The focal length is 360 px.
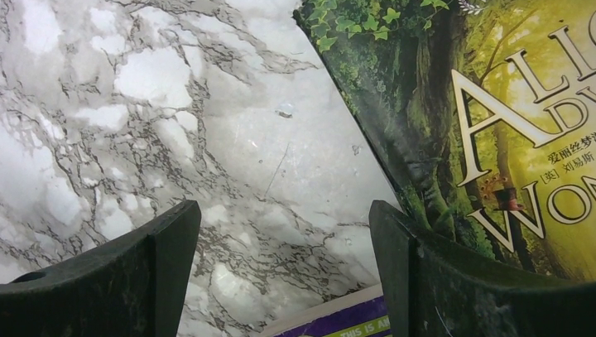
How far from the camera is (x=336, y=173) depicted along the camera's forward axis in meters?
0.203

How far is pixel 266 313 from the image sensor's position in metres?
0.205

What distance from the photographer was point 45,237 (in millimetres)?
239

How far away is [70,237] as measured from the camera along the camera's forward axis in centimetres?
23.5

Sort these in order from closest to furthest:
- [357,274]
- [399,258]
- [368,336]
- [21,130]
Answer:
[399,258] < [368,336] < [357,274] < [21,130]

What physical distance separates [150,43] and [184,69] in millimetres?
32

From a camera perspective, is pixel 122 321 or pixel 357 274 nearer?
pixel 122 321

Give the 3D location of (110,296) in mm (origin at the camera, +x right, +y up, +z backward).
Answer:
(-40, -27, -77)

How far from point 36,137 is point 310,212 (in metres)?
0.199

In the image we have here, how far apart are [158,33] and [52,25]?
0.282 feet

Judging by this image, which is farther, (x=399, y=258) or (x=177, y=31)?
(x=177, y=31)

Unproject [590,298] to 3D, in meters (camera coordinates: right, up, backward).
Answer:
(0.035, -0.016, -0.042)

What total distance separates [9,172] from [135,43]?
0.128 m

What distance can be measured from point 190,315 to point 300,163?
0.366ft

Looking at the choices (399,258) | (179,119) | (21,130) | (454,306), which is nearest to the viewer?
(454,306)

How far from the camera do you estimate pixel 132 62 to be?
0.775 ft

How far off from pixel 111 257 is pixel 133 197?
153 mm

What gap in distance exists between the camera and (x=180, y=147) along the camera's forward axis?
0.224 metres

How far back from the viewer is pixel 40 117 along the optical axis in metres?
0.248

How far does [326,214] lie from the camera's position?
0.202 m

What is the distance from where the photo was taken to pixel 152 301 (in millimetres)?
99

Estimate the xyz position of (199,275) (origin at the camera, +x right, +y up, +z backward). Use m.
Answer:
(-0.058, -0.064, -0.215)
